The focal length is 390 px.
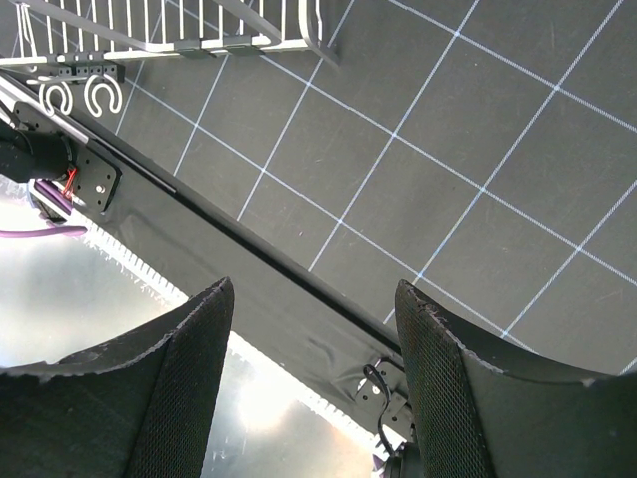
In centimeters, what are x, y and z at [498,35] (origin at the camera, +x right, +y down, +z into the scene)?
(16.7, -18.9, 35.8)

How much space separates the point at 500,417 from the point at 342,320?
0.397 m

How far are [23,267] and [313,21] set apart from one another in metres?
0.570

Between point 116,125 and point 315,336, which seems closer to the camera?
point 315,336

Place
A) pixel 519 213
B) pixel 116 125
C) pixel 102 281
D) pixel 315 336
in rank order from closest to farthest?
1. pixel 519 213
2. pixel 315 336
3. pixel 116 125
4. pixel 102 281

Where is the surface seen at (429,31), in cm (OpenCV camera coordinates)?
(10.8, -20.1, 37.6)

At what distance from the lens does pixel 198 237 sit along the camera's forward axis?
1.631ft

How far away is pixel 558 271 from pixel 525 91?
0.571 feet

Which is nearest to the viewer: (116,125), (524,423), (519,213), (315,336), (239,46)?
(524,423)

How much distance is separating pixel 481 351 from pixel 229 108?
17.24 inches

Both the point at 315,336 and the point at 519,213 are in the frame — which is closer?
the point at 519,213

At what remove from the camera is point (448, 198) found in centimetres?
39.7

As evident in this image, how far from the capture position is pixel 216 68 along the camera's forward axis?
45.4 cm

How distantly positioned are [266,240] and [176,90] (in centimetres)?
21.4

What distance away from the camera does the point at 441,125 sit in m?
0.387

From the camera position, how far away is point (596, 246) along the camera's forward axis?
36.2 cm

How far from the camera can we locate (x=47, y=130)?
1.751ft

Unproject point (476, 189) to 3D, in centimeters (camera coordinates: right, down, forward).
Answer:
(15.7, -4.9, 38.7)

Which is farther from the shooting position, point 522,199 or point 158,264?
point 158,264

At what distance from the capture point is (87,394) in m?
0.055

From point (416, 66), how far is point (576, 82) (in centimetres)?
14.3

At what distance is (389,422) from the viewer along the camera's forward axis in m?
0.452

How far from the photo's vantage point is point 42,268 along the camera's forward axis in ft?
1.957
